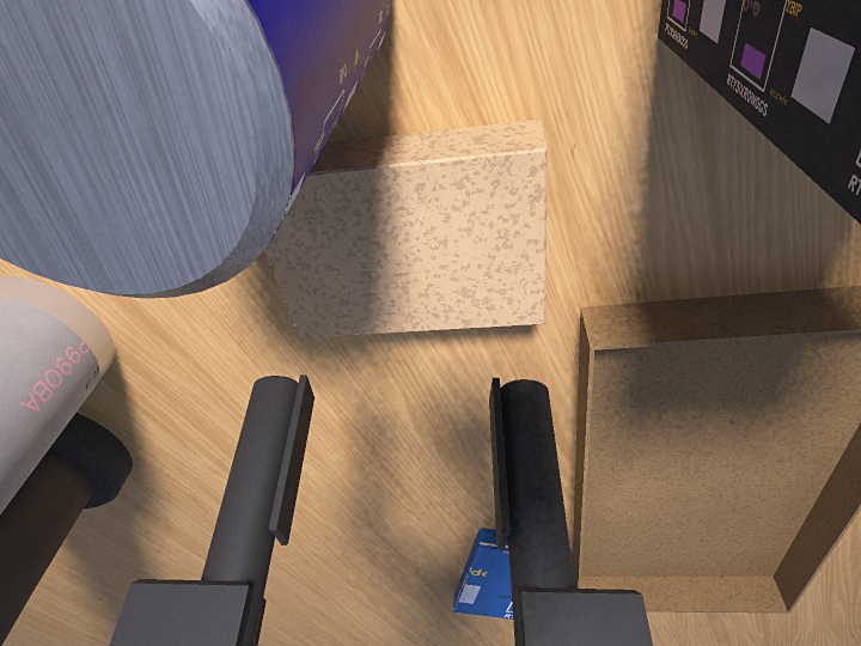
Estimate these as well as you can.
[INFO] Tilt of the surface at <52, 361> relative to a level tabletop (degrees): 90 deg
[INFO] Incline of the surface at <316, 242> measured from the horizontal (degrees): 0 deg
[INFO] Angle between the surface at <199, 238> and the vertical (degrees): 90 deg
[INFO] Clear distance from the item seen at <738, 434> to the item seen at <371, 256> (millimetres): 23mm
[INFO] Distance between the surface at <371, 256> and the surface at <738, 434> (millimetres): 225mm
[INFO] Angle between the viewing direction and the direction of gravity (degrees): 41 deg
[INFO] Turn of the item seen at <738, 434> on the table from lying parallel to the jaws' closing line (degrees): 81 deg
